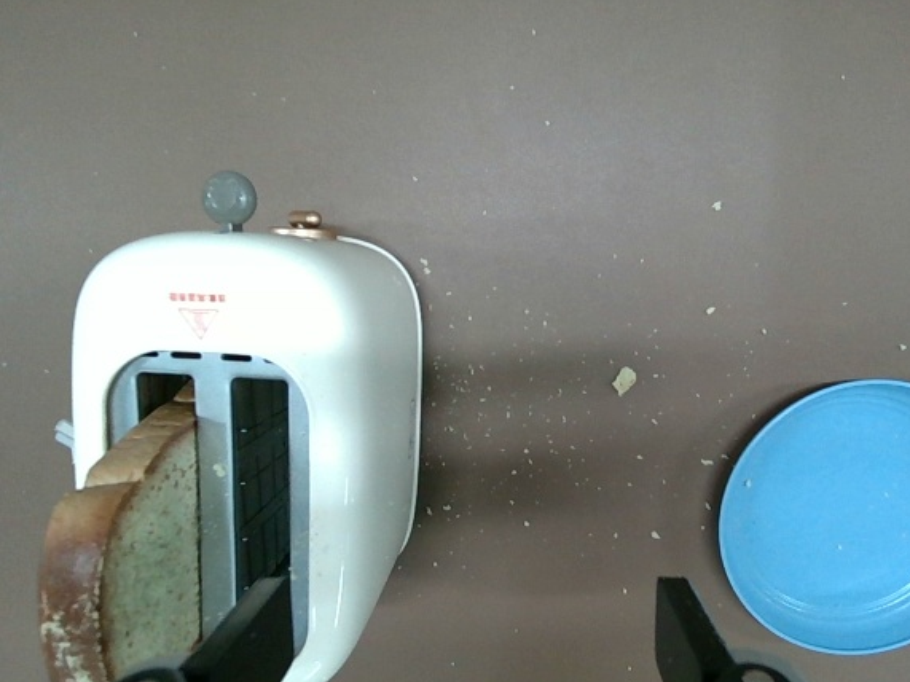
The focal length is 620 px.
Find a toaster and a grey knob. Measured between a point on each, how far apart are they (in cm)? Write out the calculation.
Toaster: pixel (289, 322), depth ≈ 25.8 cm
Grey knob: pixel (228, 198), depth ≈ 26.9 cm
Gap in the image plane ≈ 6.3 cm
Depth gap = 26.9 - 25.8 = 1.1 cm
Total distance = √(gap in the image plane² + depth gap²) = √(6.3² + 1.1²) = 6.4 cm
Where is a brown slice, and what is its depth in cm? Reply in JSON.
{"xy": [118, 574], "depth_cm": 21.4}
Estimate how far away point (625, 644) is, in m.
0.46
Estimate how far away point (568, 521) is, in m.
0.44
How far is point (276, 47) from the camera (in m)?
0.39
